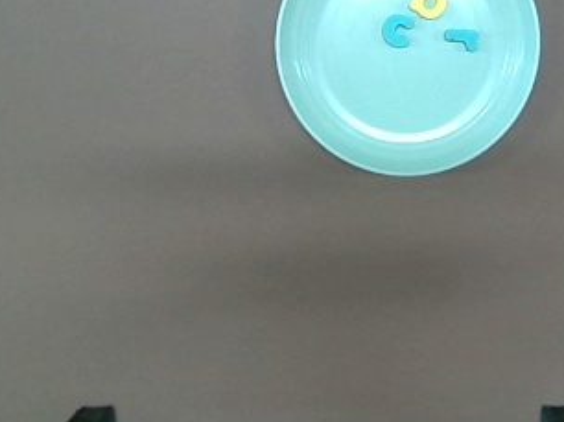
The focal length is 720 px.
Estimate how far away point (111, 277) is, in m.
0.590
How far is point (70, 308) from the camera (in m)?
0.595
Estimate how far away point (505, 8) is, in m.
0.538
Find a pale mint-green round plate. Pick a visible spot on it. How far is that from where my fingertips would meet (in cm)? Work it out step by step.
Where the fingertips would meet: pixel (331, 421), depth ≈ 16.4 cm
Pale mint-green round plate: pixel (410, 19), depth ≈ 54.4 cm
Ahead = object depth − fingertip depth = 54.4 − 16.4 = 38.0 cm
Right of the fingertips ≈ 3.6 cm
Down from the fingertips ≈ -16.3 cm
Straight-line distance = √(ahead² + right² + down²) = √(38.0² + 3.6² + (-16.3)²) = 41.5 cm
